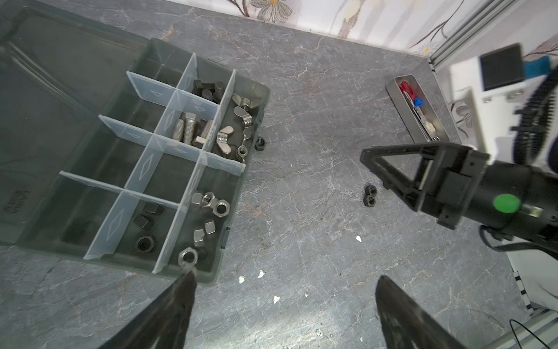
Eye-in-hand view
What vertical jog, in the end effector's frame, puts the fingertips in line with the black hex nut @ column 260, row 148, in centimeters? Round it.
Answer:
3 centimeters down
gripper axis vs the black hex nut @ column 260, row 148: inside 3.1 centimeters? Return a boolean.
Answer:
false
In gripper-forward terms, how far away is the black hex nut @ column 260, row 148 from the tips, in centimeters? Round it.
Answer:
27 centimeters
